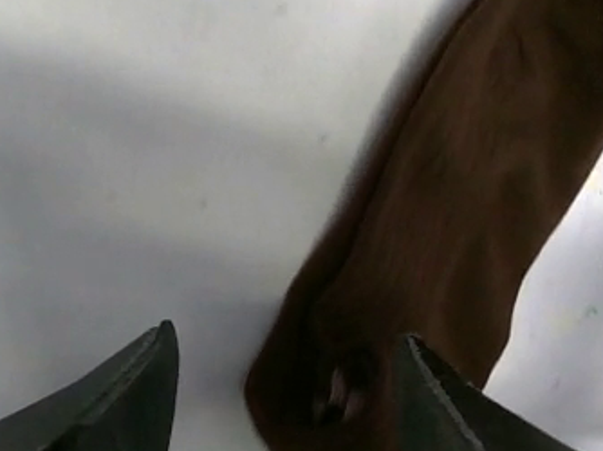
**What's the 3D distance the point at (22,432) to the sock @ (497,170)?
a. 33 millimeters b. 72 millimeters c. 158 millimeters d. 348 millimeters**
c.

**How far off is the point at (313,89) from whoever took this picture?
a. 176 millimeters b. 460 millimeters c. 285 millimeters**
a.

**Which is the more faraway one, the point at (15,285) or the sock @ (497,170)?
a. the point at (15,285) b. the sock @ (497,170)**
b.

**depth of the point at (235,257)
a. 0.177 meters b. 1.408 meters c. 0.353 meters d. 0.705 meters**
a.

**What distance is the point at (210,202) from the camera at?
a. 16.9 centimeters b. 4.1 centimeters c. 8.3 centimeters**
a.

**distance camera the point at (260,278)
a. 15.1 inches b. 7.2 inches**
b.

